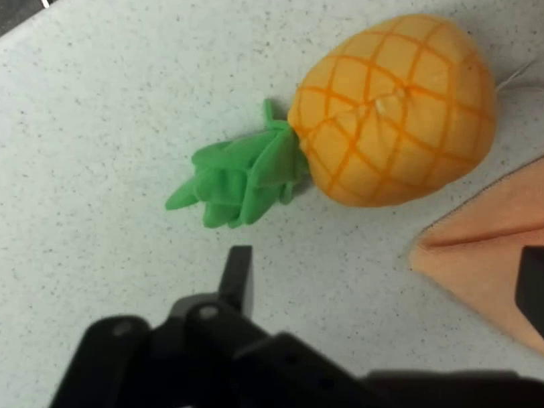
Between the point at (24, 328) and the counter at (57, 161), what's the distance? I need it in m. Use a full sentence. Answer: The point at (24, 328) and the counter at (57, 161) sit about 0.120 m from each other.
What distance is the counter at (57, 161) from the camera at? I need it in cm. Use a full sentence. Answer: The counter at (57, 161) appears at a camera distance of 28.4 cm.
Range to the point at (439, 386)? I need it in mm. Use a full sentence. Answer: The point at (439, 386) has a depth from the camera of 93 mm.
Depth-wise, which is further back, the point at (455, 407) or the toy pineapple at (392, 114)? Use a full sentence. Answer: Of the point at (455, 407) and the toy pineapple at (392, 114), the camera is farther from the toy pineapple at (392, 114).
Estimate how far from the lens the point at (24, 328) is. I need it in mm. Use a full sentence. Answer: Along the camera's viewing axis, the point at (24, 328) is 326 mm out.
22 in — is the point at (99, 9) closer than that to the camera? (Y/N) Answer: Y
